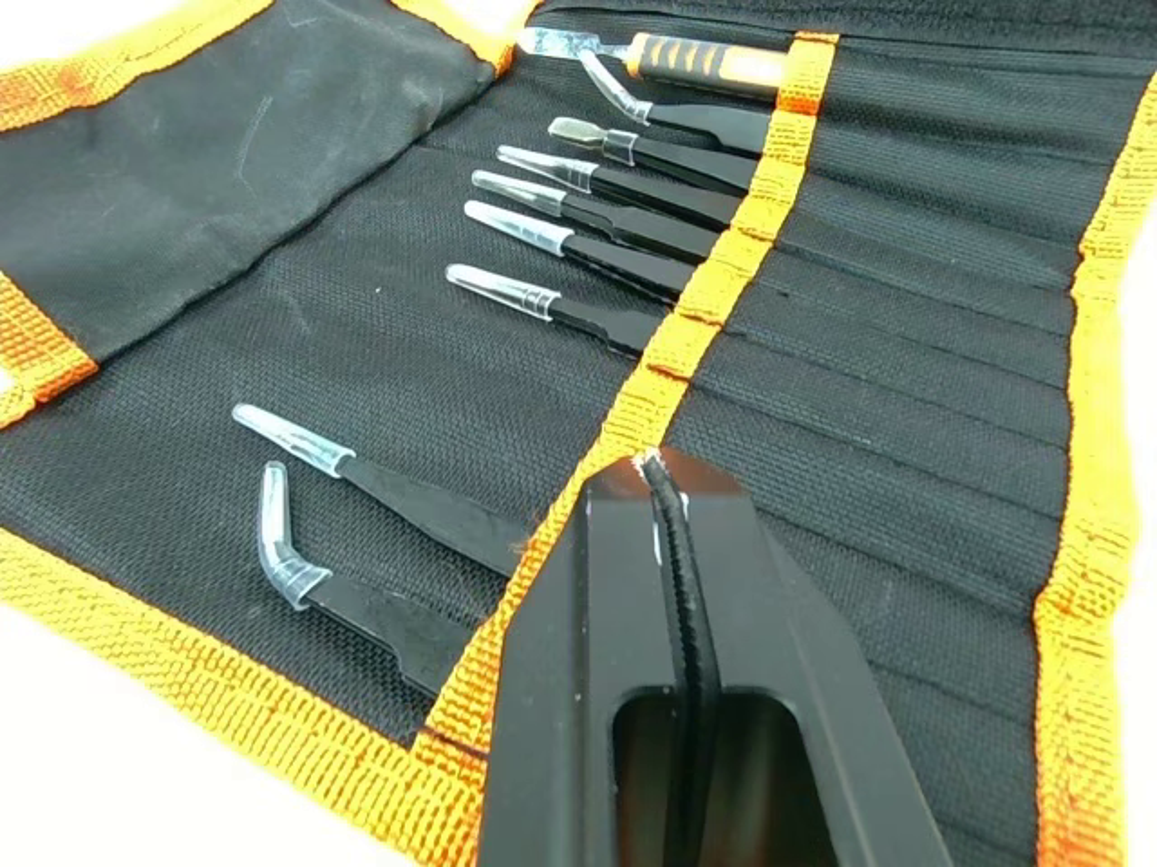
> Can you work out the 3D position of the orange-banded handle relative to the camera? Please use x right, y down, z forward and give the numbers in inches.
(0.8, -3.6, 6.9)
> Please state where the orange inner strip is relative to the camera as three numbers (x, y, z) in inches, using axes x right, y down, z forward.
(2.4, 1.4, 3.4)
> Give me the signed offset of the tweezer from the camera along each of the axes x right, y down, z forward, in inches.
(0.5, -1.6, 6.0)
